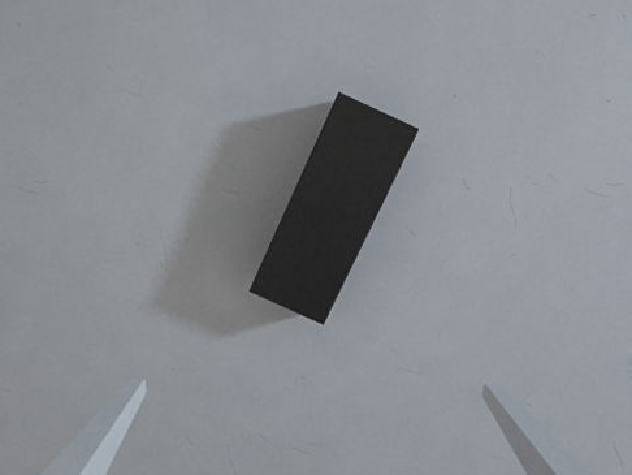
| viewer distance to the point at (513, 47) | 0.21 m |
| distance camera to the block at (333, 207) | 0.19 m |
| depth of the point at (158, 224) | 0.22 m |
